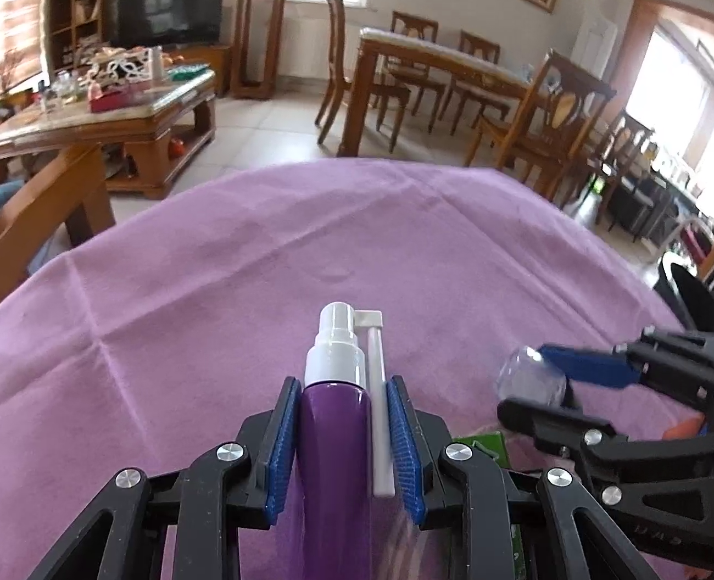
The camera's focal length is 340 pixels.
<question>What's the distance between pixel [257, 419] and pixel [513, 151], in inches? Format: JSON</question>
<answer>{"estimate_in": 70.1}</answer>
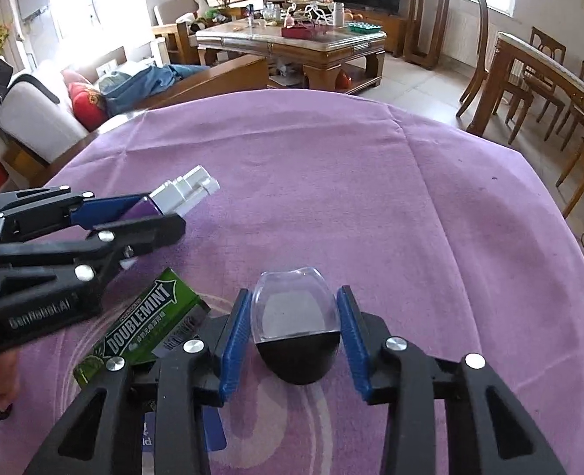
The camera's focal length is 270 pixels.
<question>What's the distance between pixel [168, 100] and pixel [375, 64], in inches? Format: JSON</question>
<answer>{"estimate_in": 64.6}</answer>
